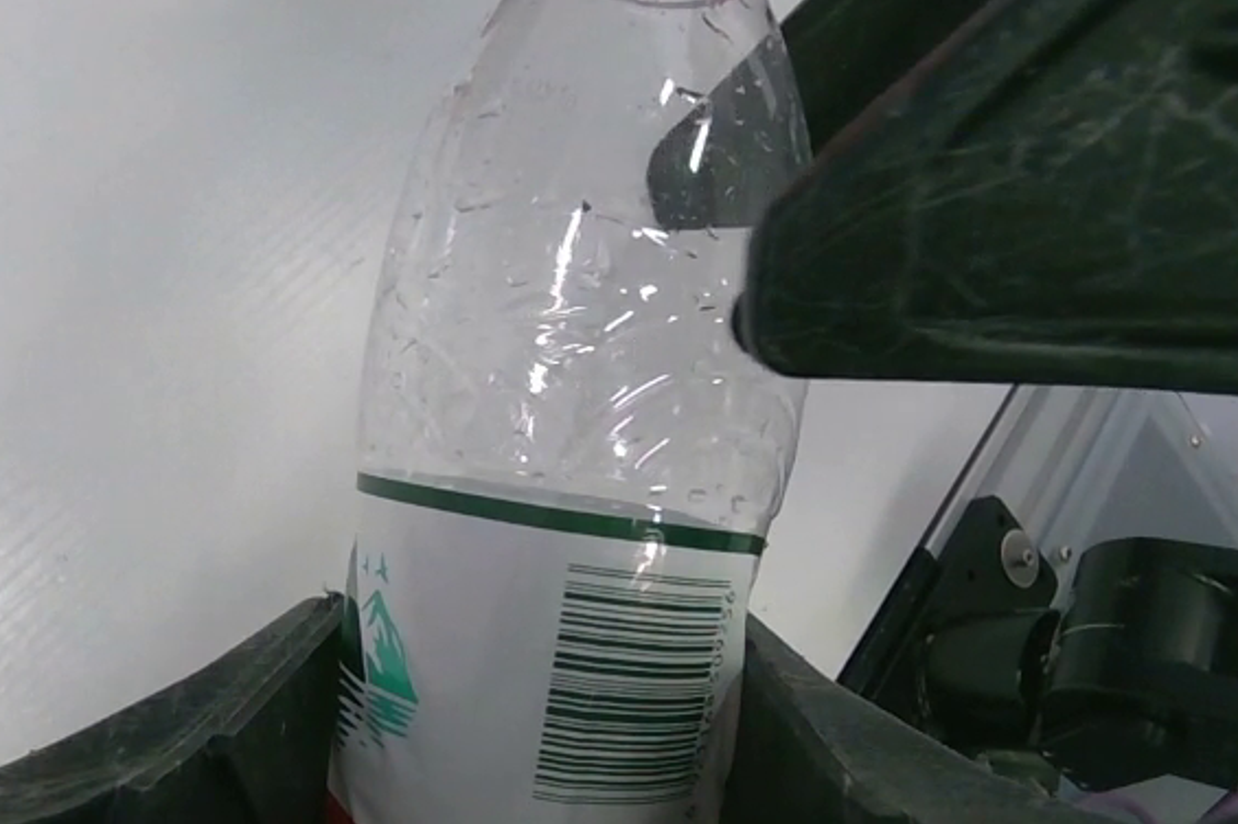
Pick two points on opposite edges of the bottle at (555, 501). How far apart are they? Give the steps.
Physical size ≈ 4.9 cm
Edge pixels: (358, 481), (768, 523)
Apparent size = √((768 - 358)² + (523 - 481)²) = 412 px
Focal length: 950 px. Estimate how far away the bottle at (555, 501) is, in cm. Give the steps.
Distance from the camera = focal length × physical size / apparent size = 950 × 4.9 / 412 = 11.3 cm
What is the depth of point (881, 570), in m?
0.453
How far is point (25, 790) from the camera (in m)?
0.075
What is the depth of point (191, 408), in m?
0.312
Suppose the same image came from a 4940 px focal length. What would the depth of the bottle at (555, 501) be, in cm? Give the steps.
Distance from the camera = focal length × physical size / apparent size = 4940 × 4.9 / 412 = 58.8 cm
